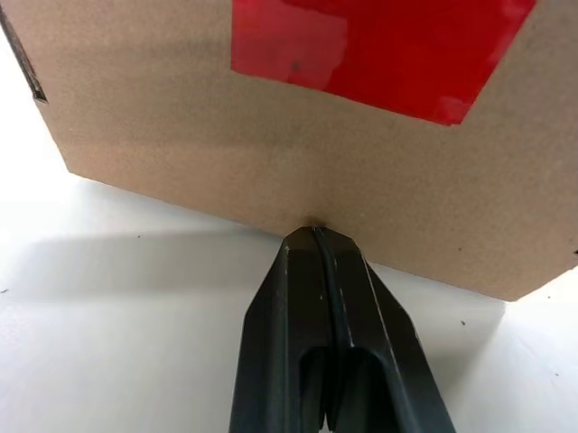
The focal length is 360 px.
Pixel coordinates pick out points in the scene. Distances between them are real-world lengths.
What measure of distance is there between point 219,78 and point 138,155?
36 millimetres

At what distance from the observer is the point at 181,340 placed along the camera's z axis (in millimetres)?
94

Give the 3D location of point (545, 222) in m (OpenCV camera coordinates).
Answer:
(0.053, 0.001, 0.072)

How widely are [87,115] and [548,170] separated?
10.0 centimetres

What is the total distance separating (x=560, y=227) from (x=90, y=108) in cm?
10.7

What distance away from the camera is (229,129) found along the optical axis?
0.077 metres

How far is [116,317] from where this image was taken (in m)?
0.097

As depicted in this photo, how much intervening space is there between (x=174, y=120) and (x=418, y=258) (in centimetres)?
6.9

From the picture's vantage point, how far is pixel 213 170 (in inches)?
3.44

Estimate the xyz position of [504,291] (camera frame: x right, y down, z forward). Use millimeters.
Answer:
(58, 20, 95)

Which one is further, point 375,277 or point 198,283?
point 198,283

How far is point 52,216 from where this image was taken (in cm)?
11.3

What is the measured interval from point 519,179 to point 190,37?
2.63 inches

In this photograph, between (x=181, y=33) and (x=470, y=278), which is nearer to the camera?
(x=181, y=33)

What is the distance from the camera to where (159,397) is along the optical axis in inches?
3.41

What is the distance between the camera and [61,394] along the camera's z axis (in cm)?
8.6

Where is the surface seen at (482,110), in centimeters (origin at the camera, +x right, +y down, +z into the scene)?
(3.3, -1.8, 5.9)

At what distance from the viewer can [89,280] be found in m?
0.103

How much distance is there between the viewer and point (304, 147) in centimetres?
7.5

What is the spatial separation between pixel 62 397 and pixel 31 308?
0.028 m
